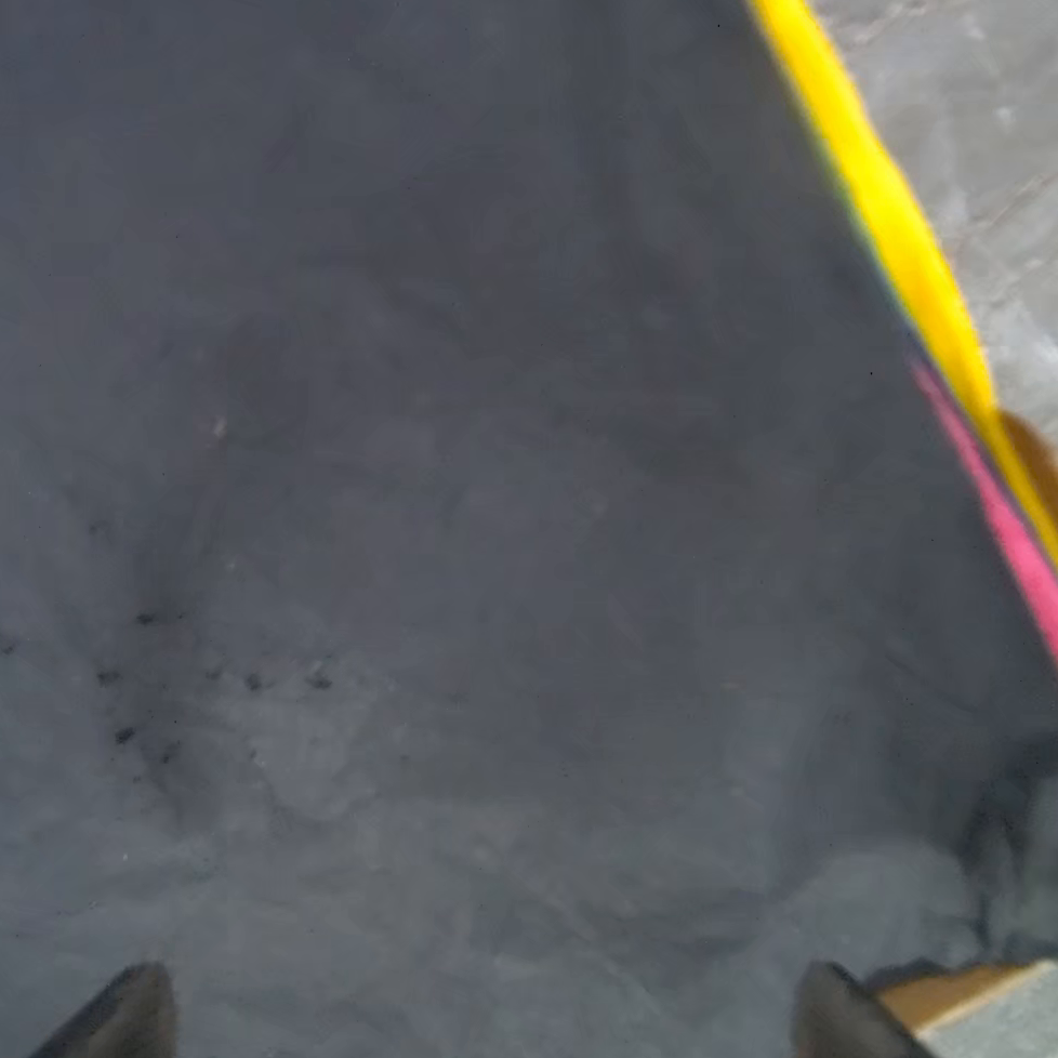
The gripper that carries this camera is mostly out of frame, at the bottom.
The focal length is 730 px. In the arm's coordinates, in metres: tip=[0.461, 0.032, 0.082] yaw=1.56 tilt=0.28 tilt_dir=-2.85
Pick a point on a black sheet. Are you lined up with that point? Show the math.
Black sheet: pixel (199, 481)
Where the gripper would land: (487, 933)
Gap right in the picture ≈ -0.039 m
Gap up in the picture ≈ 0.063 m
Picture right, in the arm's axes = (cos(yaw), sin(yaw)) = (cos(1.56), sin(1.56)) = (0.011, 1.000)
Picture up, in the arm's axes = (-sin(yaw), cos(yaw)) = (-1.000, 0.011)
Move = gap right × picture right + gap up × picture up = -0.039 × (0.011, 1.000) + 0.063 × (-1.000, 0.011) = (-0.063, -0.038) m
Target = tip + move = (0.461, 0.032) + (-0.063, -0.038) = (0.398, -0.006) m
Length of the move = √((-0.063)² + (-0.038)²) = 0.074 m
Lined up (within 0.02 m)? 0.074 ≥ 0.02, so no
